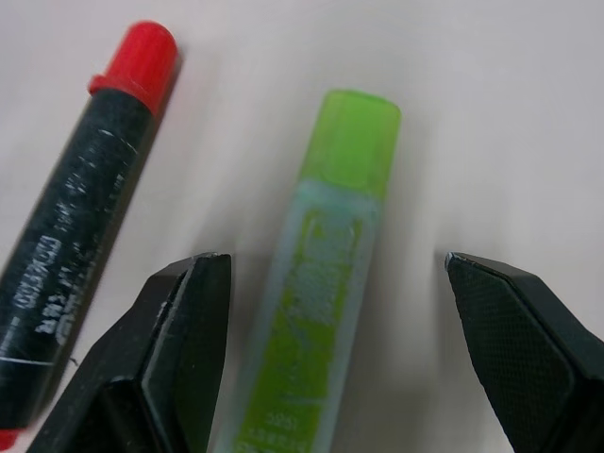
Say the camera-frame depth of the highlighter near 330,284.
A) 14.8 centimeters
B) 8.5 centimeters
B
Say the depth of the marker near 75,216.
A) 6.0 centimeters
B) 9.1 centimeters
B
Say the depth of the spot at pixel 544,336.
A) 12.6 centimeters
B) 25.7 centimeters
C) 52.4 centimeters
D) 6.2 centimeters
D
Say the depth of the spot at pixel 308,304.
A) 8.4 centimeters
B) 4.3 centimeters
A
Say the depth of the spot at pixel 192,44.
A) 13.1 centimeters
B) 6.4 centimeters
A
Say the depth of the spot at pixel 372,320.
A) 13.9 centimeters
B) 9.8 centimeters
B
